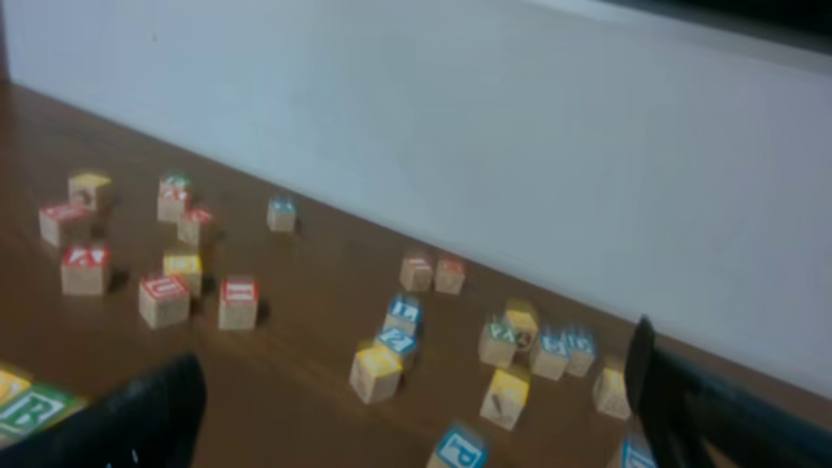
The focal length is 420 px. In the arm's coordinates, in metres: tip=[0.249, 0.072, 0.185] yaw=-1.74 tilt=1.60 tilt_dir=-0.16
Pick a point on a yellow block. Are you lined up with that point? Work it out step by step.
Yellow block: at (510, 385)
Spot straight below the gripper: below the picture
Gap right in the picture ~ 0.122 m
Gap up in the picture ~ 0.205 m
Picture right, in the arm's axes = (cos(yaw), sin(yaw)) = (cos(-1.74), sin(-1.74)) = (-0.168, -0.986)
Picture up, in the arm's axes = (-sin(yaw), cos(yaw)) = (0.986, -0.168)
Move = gap right * picture right + gap up * picture up = 0.122 * (-0.168, -0.986) + 0.205 * (0.986, -0.168) = (0.182, -0.155) m
New position = tip + move = (0.249, 0.072) + (0.182, -0.155) = (0.431, -0.083) m
Distance to move = sqrt(0.182**2 + (-0.155)**2) = 0.239 m
Lined up (within 0.02 m)? 0.239 >= 0.02, so no
